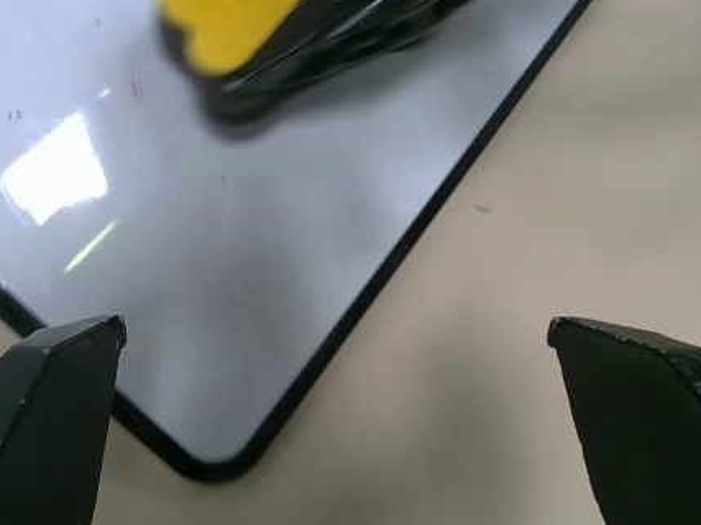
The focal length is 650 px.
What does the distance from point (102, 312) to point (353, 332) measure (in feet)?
0.19

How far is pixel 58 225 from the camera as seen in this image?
0.392 ft

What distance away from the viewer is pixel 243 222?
0.460ft

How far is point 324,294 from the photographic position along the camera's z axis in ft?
0.48

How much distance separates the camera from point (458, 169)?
17.4 cm

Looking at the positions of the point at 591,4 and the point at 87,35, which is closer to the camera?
the point at 87,35

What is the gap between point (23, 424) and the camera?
0.209ft

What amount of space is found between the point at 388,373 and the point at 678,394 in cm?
7.9

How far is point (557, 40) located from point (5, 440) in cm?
19.4

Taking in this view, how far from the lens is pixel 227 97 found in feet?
0.41

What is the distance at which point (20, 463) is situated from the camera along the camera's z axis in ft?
0.20

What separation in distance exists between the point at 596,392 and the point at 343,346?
66mm

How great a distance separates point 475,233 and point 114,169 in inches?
3.56

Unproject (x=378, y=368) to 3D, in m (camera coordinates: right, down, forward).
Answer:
(0.006, 0.024, 0.149)

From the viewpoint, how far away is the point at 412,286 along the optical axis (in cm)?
16.0

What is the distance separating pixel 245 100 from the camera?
130 mm

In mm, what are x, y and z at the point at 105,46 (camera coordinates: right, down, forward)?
(-51, -45, 132)

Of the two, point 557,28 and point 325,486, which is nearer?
point 325,486

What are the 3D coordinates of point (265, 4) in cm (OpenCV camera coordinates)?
(-1.7, -5.0, 12.5)

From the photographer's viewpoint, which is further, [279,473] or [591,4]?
[591,4]

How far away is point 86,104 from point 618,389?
10.9 centimetres
